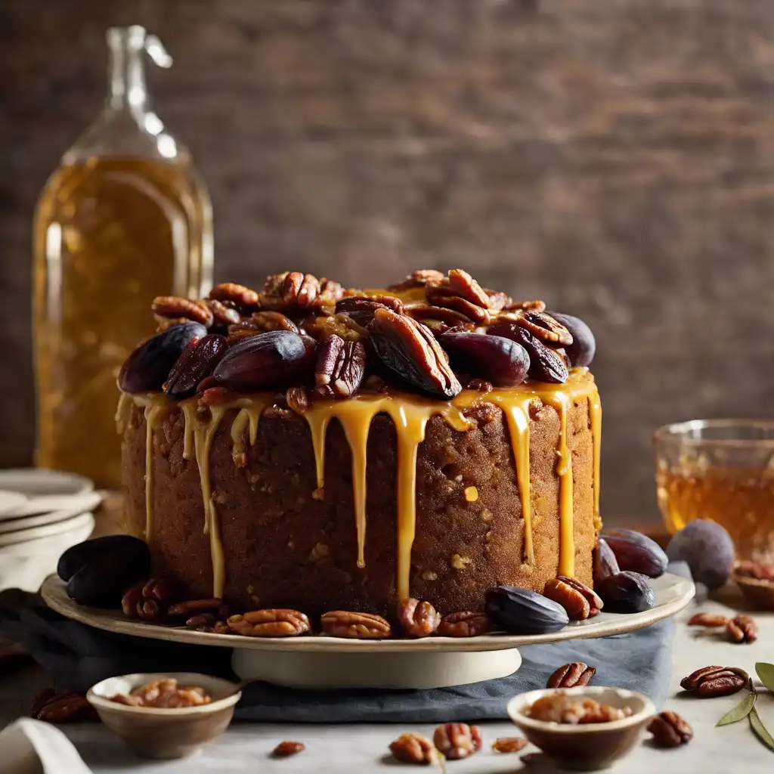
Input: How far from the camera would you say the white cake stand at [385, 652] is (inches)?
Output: Approximately 26.7 in.
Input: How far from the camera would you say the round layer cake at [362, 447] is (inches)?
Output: Approximately 26.7 in.
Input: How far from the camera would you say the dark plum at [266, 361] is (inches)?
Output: Approximately 26.9 in.
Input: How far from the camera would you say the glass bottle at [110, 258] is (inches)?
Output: Approximately 42.4 in.
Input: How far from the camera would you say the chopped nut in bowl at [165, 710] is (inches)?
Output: Approximately 24.1 in.
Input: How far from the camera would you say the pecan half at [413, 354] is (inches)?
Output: Approximately 26.6 in.
